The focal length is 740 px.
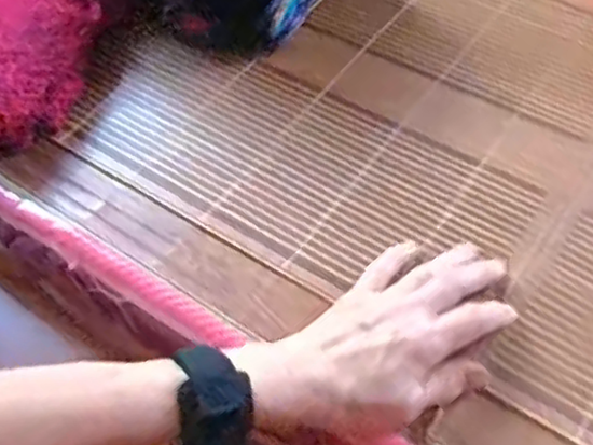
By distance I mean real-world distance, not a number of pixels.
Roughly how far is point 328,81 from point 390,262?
183 mm

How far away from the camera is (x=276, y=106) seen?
55.2 cm

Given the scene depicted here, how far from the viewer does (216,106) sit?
1.817 ft

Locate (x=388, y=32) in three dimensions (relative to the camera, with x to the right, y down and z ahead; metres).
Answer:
(0.074, -0.151, 0.596)

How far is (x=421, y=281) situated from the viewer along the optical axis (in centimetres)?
42.2

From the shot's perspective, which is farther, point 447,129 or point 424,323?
point 447,129

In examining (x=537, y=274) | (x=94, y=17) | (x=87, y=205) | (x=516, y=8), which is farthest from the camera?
(x=516, y=8)

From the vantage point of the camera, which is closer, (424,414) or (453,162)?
(424,414)

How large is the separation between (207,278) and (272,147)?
11.5 centimetres

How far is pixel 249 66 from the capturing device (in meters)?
0.576

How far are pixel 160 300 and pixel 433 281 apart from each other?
0.166m

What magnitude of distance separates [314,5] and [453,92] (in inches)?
5.38

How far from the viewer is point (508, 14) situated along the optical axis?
24.01 inches

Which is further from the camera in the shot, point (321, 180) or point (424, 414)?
point (321, 180)

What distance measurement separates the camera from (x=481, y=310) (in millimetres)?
415

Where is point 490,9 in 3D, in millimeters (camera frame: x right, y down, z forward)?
(160, -176, 616)

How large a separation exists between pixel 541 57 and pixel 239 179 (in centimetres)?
26.0

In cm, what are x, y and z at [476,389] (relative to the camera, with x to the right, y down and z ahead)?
(10.0, 9.4, 40.7)

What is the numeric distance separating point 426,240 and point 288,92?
0.168 meters

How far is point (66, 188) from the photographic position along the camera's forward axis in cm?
50.3

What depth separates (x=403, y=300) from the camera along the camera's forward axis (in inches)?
16.20

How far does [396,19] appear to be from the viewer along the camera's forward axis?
1.988ft

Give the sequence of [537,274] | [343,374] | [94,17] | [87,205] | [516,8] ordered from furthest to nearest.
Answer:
[516,8]
[94,17]
[87,205]
[537,274]
[343,374]
